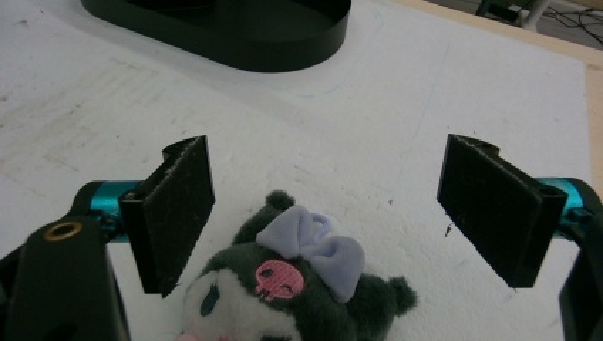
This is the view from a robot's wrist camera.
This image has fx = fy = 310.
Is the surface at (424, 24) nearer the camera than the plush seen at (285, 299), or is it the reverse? Should be the plush seen at (285, 299).
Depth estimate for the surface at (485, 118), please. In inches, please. Close to 9.6 inches.
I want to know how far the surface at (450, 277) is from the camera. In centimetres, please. Estimated at 16.6 centimetres.
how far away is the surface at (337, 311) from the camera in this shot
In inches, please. I'd estimate 4.4 inches.
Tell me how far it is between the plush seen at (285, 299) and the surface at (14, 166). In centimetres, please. ~20.1 centimetres
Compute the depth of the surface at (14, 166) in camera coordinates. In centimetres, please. Estimated at 19.3 centimetres.
